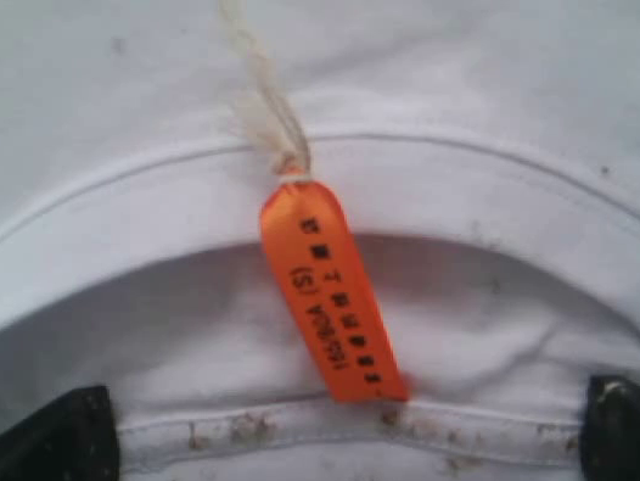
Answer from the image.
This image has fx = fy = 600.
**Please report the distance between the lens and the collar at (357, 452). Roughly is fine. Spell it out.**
Thirteen centimetres.

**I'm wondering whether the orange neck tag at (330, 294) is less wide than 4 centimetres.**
Yes.

